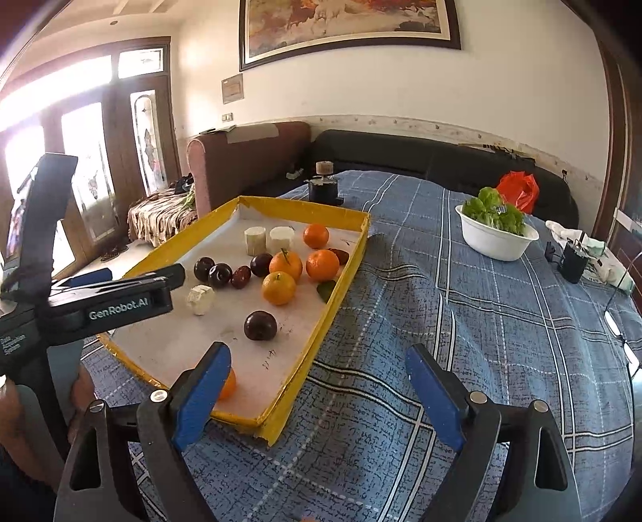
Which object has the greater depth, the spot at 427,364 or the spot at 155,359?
The spot at 155,359
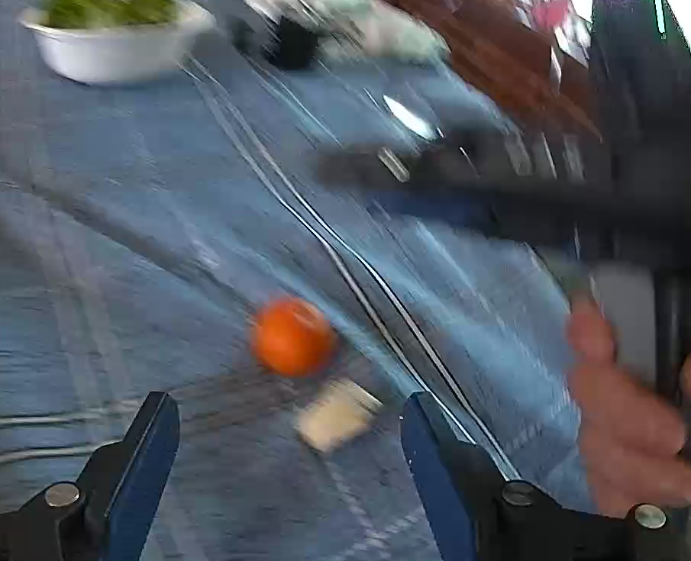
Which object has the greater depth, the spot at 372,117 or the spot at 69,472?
The spot at 372,117
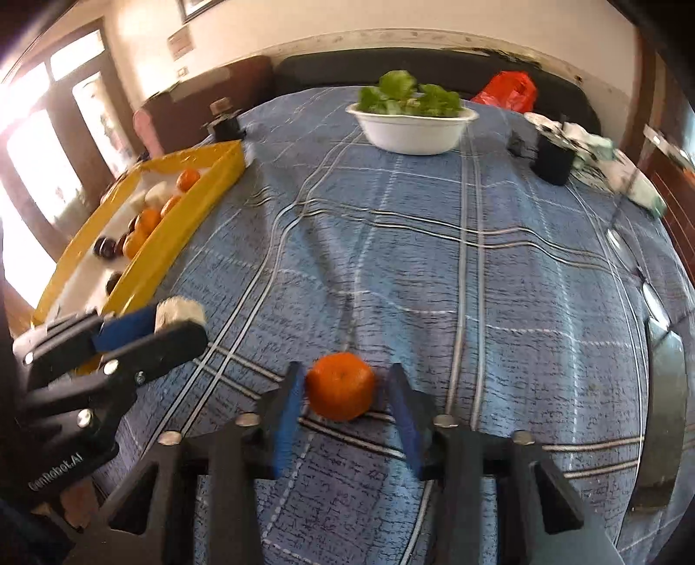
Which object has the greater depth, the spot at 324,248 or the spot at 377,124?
The spot at 377,124
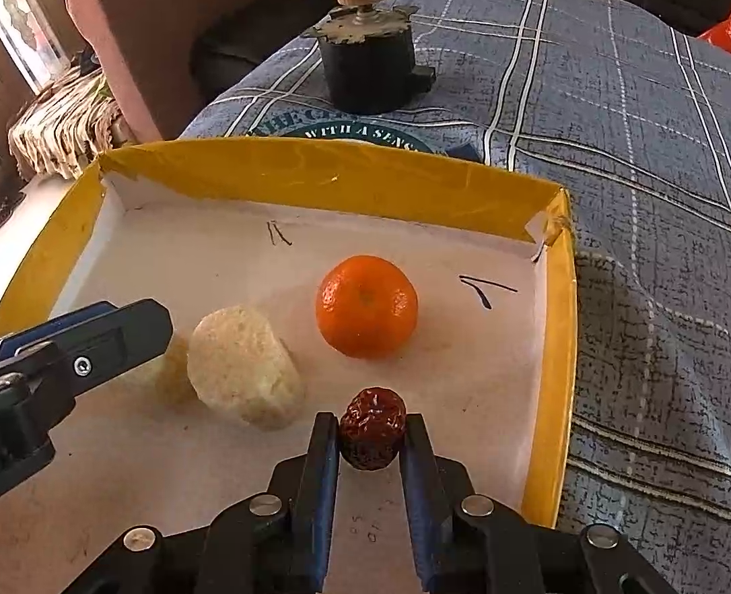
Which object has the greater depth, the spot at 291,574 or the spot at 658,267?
The spot at 658,267
